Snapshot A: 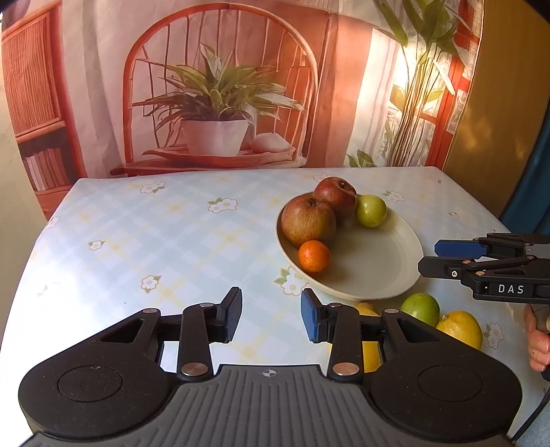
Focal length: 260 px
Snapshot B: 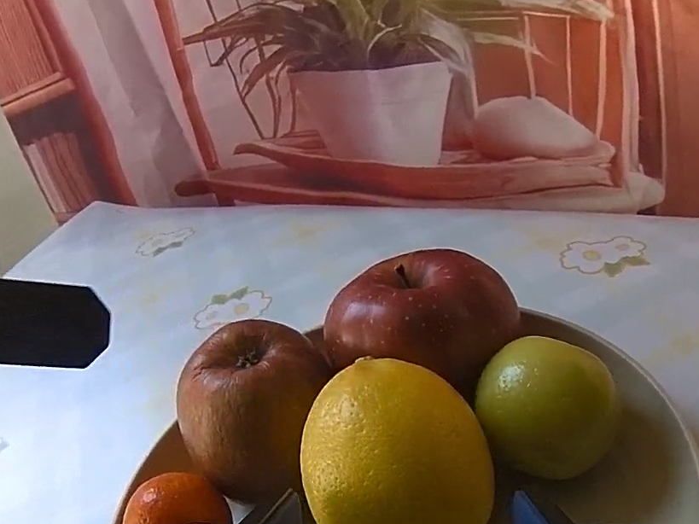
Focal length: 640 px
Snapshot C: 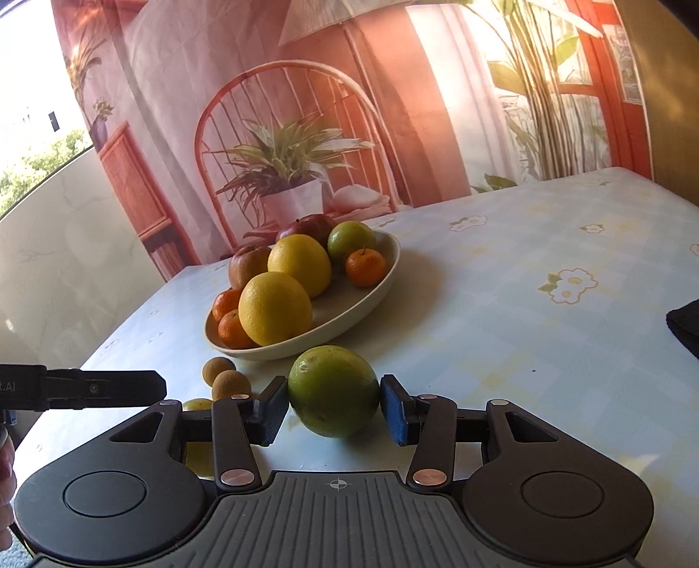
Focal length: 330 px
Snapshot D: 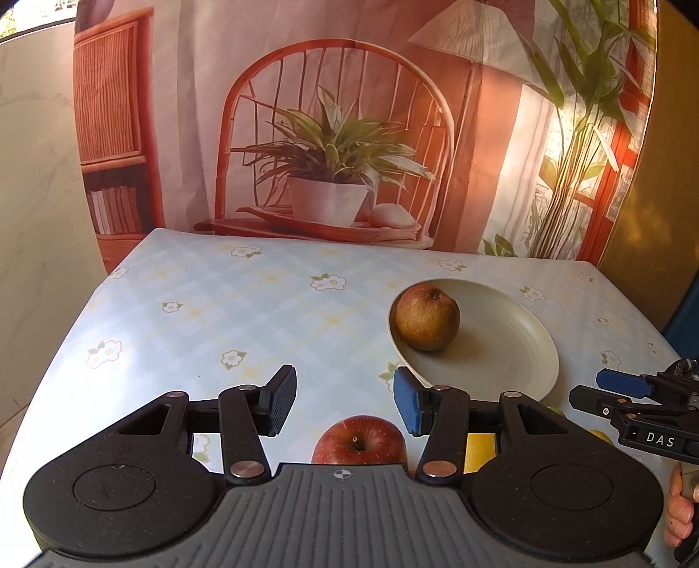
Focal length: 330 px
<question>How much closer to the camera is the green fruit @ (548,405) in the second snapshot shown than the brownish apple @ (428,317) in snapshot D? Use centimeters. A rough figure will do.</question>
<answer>11 cm</answer>
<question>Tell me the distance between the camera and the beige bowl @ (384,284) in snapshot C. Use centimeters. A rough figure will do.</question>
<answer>24 cm</answer>
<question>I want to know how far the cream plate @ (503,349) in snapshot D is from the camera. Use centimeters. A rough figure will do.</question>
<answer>33 cm</answer>
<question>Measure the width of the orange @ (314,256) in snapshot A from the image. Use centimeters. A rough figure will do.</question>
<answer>3 cm</answer>
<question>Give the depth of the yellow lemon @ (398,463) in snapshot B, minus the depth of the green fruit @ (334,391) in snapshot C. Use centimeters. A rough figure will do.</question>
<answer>3 cm</answer>
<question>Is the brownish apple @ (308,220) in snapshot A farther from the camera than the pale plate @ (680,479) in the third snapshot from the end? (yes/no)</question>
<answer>Yes</answer>
